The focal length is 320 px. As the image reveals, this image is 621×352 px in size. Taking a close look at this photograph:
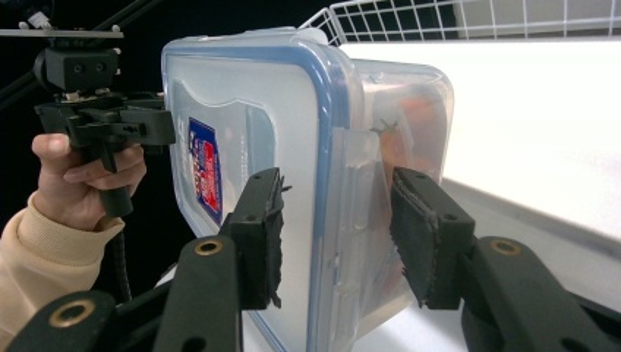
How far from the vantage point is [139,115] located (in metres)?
0.216

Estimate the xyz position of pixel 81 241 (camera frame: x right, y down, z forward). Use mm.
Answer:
(-229, 66, 316)

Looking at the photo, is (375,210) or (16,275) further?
(16,275)

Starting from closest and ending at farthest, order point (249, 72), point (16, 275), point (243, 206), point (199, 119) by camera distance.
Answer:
point (243, 206)
point (249, 72)
point (199, 119)
point (16, 275)

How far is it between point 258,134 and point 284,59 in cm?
4.0

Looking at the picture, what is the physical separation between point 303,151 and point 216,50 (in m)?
0.100

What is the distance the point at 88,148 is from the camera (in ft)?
0.866

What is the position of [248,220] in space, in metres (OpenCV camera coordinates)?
(-0.014, 0.010, 0.070)

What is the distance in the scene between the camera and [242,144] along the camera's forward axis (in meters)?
0.153

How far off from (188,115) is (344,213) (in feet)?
0.565

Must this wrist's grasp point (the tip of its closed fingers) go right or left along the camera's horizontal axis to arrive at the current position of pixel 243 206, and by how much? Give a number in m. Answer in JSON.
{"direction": "left", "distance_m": 0.025}

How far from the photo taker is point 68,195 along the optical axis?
287mm

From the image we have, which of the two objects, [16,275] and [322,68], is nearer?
[322,68]

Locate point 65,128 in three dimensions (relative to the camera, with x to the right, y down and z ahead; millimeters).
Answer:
(-183, -35, 236)

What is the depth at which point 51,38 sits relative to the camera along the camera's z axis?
0.779 feet

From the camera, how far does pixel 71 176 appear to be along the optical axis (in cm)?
25.6

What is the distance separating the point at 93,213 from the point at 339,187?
311mm

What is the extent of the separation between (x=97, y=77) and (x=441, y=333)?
1.310 feet

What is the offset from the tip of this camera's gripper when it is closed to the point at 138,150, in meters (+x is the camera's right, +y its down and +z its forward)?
(-0.166, -0.030, 0.178)

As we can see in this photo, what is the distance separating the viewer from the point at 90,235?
0.318 m

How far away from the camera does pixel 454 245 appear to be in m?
0.070

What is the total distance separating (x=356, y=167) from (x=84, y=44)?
27.8cm

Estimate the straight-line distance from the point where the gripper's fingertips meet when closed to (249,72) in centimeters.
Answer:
5.7

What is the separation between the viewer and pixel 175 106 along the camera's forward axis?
0.800 ft

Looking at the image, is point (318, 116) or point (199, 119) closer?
point (318, 116)

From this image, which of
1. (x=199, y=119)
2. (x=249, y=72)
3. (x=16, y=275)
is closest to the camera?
(x=249, y=72)

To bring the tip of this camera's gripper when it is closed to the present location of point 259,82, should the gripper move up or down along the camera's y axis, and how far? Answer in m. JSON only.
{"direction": "up", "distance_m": 0.039}
